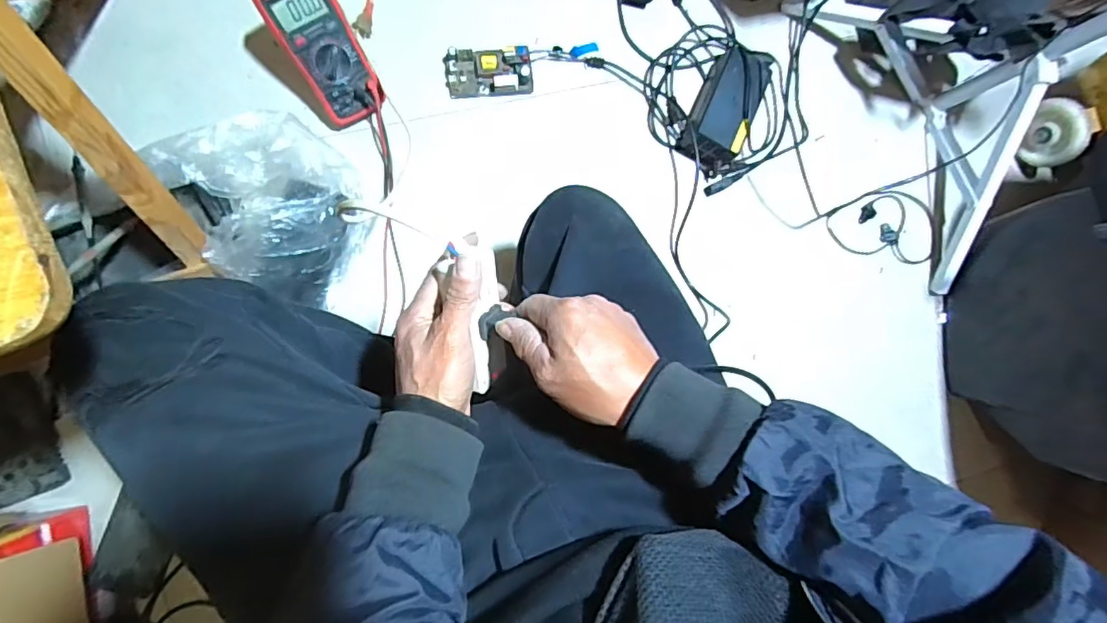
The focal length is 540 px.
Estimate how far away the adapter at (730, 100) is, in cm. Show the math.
Endpoints: (758, 52), (704, 170)
Actual size ≈ 20.6 cm
Apparent size = √((758 − 704)² + (170 − 52)²) = 130 px
Distance from the camera = focal length × actual size ÷ apparent size = 540 × 20.6 ÷ 130 = 85.6 cm
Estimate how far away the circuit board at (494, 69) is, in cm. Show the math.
Endpoints: (444, 74), (532, 69)
Actual size ≈ 13.3 cm
Apparent size = √((532 − 444)² + (74 − 69)²) = 88 px
Distance from the camera = focal length × actual size ÷ apparent size = 540 × 13.3 ÷ 88 = 81.6 cm
